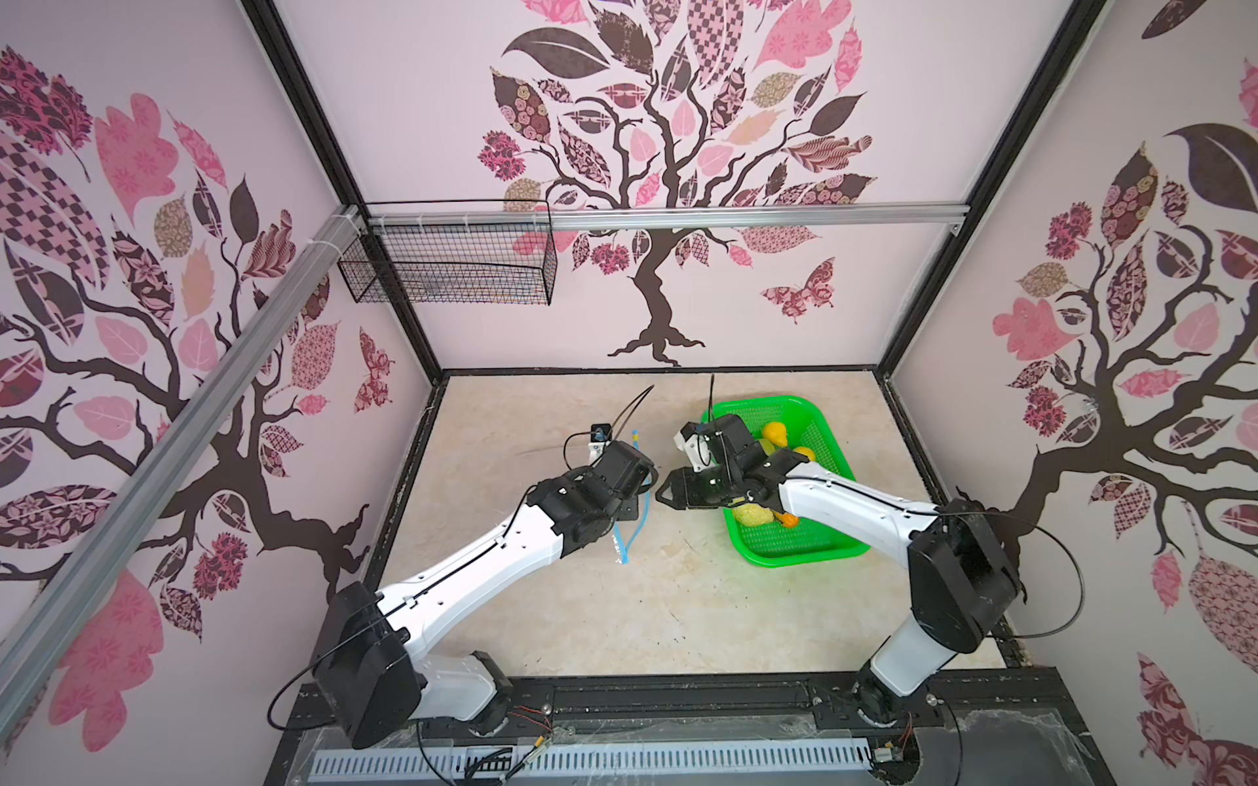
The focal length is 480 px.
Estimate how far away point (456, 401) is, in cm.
119.8
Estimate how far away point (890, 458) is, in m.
1.067
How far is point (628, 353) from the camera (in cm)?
124.1
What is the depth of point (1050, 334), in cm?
78.1
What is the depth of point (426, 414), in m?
1.221
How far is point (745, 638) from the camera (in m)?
0.829
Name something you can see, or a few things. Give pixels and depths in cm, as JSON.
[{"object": "black base rail", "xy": [1029, 736], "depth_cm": 72.9}]
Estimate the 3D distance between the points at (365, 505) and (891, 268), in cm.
126.5
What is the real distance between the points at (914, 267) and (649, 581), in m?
0.907
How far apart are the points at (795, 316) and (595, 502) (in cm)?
81.2
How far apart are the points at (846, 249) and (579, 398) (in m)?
0.700
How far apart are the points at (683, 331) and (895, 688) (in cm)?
84.3
